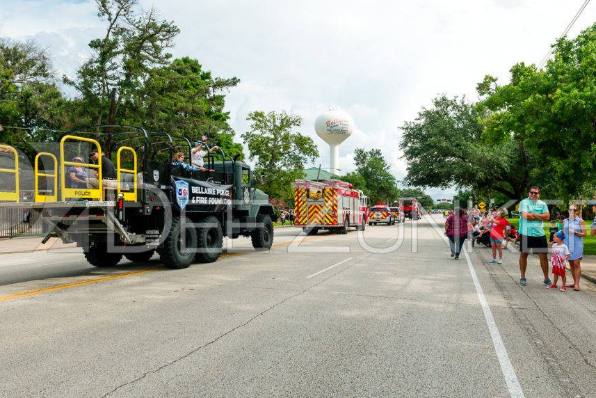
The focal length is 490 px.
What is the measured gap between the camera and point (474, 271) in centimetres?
1205

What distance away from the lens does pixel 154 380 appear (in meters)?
4.21

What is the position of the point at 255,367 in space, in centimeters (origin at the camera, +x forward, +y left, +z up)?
(457, 40, -157)

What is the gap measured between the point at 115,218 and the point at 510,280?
324 inches

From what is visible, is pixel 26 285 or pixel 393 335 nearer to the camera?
pixel 393 335

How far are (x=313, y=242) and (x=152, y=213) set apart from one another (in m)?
11.6

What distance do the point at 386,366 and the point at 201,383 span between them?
5.71ft

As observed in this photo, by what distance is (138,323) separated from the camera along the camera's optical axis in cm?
619

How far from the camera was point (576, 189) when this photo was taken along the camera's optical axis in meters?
19.6

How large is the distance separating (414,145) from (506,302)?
41.8 metres

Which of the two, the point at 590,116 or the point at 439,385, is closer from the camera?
the point at 439,385

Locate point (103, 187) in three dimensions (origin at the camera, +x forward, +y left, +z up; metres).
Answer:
(8.90, 3.55, 0.21)

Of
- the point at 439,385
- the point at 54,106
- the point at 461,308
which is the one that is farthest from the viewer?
the point at 54,106

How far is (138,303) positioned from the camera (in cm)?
743

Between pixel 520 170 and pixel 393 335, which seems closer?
pixel 393 335

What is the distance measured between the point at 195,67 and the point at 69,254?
1515 inches

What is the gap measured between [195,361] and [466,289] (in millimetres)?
6163

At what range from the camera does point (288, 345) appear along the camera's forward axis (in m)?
5.29

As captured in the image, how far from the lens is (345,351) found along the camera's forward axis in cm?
515

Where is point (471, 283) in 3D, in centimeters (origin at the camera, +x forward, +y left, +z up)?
(1000, -354, -173)

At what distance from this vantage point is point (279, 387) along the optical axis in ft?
13.4

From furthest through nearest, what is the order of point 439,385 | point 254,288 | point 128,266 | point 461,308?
point 128,266 → point 254,288 → point 461,308 → point 439,385

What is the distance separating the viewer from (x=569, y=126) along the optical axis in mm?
17778
